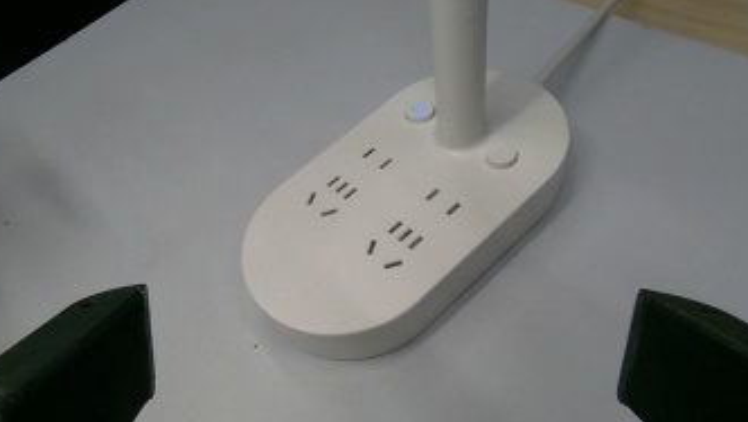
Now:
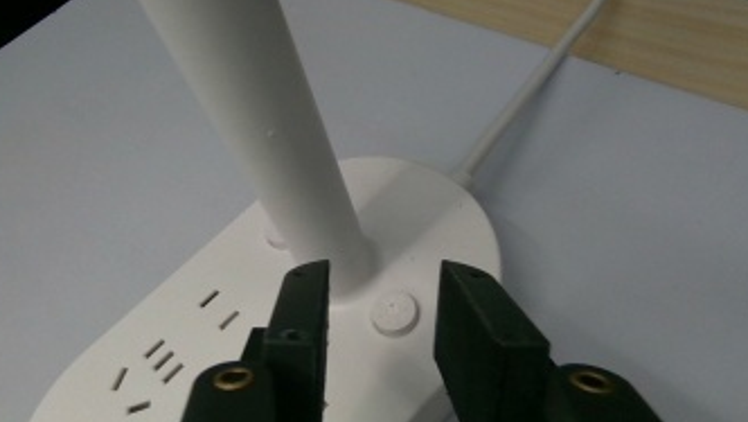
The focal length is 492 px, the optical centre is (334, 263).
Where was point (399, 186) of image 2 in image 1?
[498, 86]
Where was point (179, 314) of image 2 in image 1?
[348, 161]
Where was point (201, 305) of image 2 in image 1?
[364, 156]
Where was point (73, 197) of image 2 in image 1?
[222, 106]
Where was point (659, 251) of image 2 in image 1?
[669, 138]
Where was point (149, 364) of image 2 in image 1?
[332, 189]
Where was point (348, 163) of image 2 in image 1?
hidden
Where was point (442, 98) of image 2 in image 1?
[515, 41]
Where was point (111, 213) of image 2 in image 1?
[257, 116]
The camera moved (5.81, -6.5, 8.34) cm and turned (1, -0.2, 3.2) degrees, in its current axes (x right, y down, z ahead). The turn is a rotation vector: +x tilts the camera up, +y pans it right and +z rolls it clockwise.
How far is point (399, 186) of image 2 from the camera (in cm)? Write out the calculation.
In image 1: (498, 86)
Lens distortion: small
With the camera's turn undone = (498, 86) rotated by (-1, 0.2, -3.2) degrees = (489, 87)
Parallax in y = 87 - 186 = -99 px
Pixels from centre = 87 - 263 = -176 px
Depth = (focal length * move down - pixels from centre * move ahead) / parallax = (492 * (-6.5) - (-176) * 8.34) / (-99) = (-3198 - (-1467.84)) / (-99) = -1730.16 / (-99) = 17.5 cm
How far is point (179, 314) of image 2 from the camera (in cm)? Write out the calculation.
In image 1: (348, 161)
Lens distortion: small
With the camera's turn undone = (348, 161) rotated by (-1, 0.2, -3.2) degrees = (344, 169)
Parallax in x = 344 - 179 = 165 px
Pixels from centre = 344 - 334 = 10 px
Depth = (focal length * move right - pixels from centre * move ahead) / parallax = (492 * 5.81 - 10 * 8.34) / 165 = (2858.52 - 83.4) / 165 = 2775.12 / 165 = 16.8 cm
